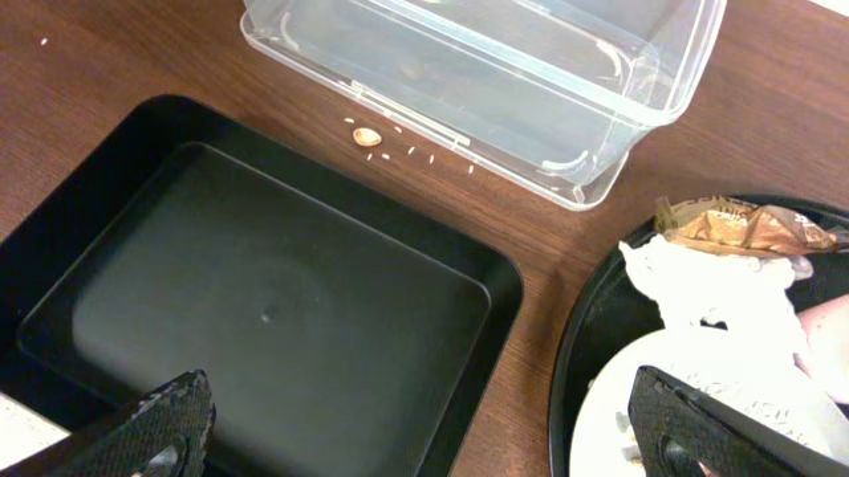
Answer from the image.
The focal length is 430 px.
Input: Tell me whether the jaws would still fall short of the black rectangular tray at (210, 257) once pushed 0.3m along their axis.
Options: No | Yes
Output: No
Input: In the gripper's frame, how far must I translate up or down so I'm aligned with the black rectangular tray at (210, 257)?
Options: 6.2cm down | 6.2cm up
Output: 6.2cm down
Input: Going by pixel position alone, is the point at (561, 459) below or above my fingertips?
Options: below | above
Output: below
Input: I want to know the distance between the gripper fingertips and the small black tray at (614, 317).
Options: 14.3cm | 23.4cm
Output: 23.4cm
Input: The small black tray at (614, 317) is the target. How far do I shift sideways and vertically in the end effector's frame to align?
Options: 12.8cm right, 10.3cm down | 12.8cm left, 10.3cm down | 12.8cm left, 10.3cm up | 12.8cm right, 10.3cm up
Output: 12.8cm right, 10.3cm down
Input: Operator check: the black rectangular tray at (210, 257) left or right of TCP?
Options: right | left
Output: left
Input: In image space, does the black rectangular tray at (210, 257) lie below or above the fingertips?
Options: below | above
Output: above
